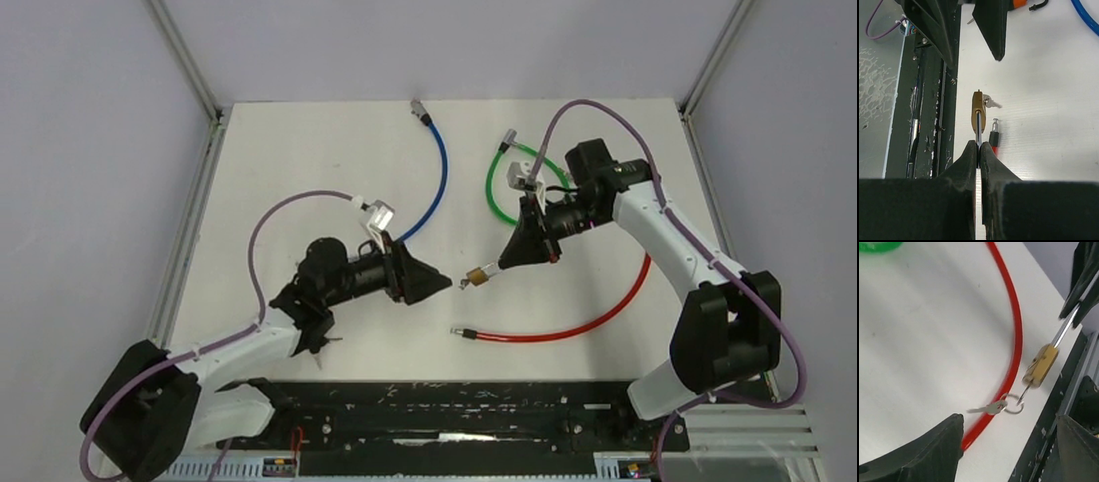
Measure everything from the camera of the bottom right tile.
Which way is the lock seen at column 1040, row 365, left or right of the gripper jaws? right
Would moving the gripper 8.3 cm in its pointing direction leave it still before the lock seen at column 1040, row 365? no
